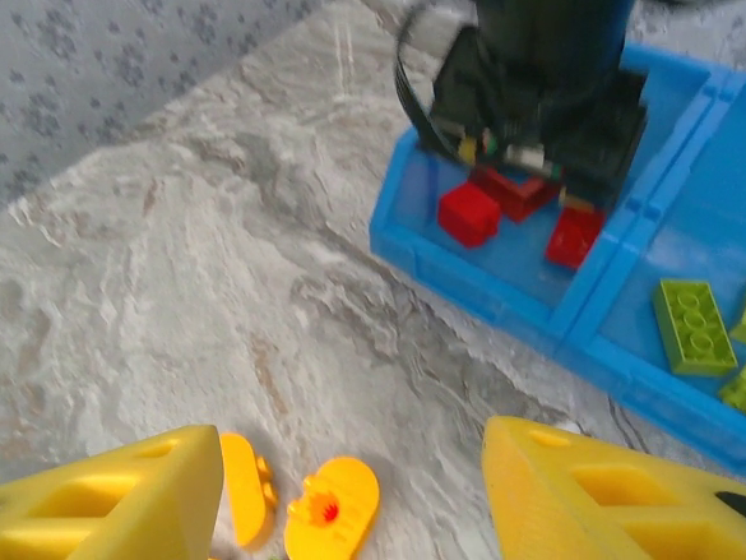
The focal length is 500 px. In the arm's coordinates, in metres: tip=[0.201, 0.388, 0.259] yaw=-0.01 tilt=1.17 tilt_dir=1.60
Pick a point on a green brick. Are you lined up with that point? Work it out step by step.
Green brick: at (689, 318)
Going straight down, the gripper lands: below the image
Gap right in the image: about 0.213 m
Gap up in the image: about 0.154 m
Image right, in the arm's axes = (cos(yaw), sin(yaw)) = (cos(-0.01), sin(-0.01)) = (1.000, -0.010)
Image up, in the arm's axes = (-sin(yaw), cos(yaw)) = (0.010, 1.000)
Move = gap right * image right + gap up * image up = 0.213 * (1.000, -0.010) + 0.154 * (0.010, 1.000) = (0.215, 0.152) m
New position = tip + move = (0.201, 0.388) + (0.215, 0.152) = (0.416, 0.540) m
Distance to move = sqrt(0.215^2 + 0.152^2) = 0.263 m
Lined up (within 0.02 m)? 0.263 >= 0.02, so no
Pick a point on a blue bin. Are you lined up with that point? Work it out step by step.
Blue bin: at (680, 223)
Going straight down, the gripper lands: below the image
Gap right in the image: about 0.255 m
Gap up in the image: about 0.254 m
Image right, in the arm's axes = (cos(yaw), sin(yaw)) = (cos(-0.01), sin(-0.01)) = (1.000, -0.010)
Image up, in the arm's axes = (-sin(yaw), cos(yaw)) = (0.010, 1.000)
Move = gap right * image right + gap up * image up = 0.255 * (1.000, -0.010) + 0.254 * (0.010, 1.000) = (0.258, 0.251) m
New position = tip + move = (0.201, 0.388) + (0.258, 0.251) = (0.459, 0.639) m
Distance to move = sqrt(0.258^2 + 0.251^2) = 0.360 m
Lined up (within 0.02 m)? 0.360 >= 0.02, so no
